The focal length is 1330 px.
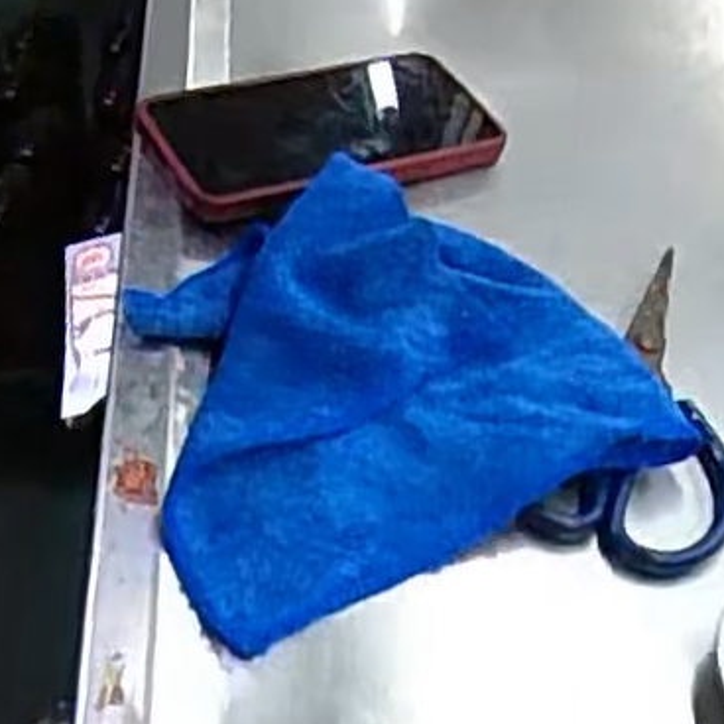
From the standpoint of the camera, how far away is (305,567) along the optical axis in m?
0.461

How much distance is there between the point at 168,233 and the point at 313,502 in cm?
14.6

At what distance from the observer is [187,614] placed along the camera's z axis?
1.463ft

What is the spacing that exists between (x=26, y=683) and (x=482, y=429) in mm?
787

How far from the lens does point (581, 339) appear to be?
1.768 feet

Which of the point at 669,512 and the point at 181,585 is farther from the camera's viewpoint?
the point at 669,512

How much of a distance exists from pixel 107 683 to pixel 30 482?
91.4cm

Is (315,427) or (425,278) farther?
(425,278)

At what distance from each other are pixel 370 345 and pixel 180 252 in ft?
0.316

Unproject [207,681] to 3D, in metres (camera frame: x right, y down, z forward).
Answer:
(-0.050, 0.102, 0.431)

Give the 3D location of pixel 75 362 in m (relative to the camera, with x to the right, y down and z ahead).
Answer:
(-0.183, 0.000, 0.840)

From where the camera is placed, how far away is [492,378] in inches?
20.55

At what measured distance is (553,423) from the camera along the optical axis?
1.650 ft

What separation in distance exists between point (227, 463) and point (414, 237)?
0.441 feet

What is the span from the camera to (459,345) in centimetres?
53.0

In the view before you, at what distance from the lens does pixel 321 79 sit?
64.1 cm

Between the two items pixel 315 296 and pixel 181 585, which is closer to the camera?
pixel 181 585

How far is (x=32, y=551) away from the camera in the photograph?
1.252 meters

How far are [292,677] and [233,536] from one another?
0.055 metres

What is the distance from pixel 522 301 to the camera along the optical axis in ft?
1.807

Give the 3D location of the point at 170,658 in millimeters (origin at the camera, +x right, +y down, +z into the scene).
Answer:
(-62, 95, 432)
